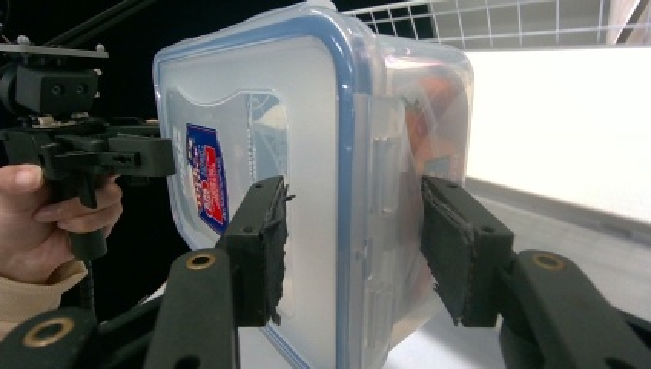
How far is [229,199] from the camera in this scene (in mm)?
185

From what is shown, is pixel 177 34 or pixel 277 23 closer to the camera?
pixel 277 23

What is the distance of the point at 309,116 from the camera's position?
3.78 inches

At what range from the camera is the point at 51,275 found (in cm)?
30.0

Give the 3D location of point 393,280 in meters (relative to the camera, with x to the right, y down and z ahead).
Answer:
(0.020, 0.029, 0.099)

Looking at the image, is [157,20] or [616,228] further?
[157,20]

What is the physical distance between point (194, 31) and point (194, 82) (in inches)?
40.24

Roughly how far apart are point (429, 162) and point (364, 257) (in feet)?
0.13

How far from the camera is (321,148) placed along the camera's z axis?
94 mm

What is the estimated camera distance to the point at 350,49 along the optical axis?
0.260ft

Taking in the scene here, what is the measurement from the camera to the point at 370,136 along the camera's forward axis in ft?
0.27

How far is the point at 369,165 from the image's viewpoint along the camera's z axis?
0.278 feet

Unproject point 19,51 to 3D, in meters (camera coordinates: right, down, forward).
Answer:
(-0.207, -0.090, 0.225)

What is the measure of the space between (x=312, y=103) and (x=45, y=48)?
0.25 m

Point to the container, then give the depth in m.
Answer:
[307,116], 0.097 m

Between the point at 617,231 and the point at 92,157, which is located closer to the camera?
the point at 92,157

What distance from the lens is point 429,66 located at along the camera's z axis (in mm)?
99

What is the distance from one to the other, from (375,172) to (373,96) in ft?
0.06
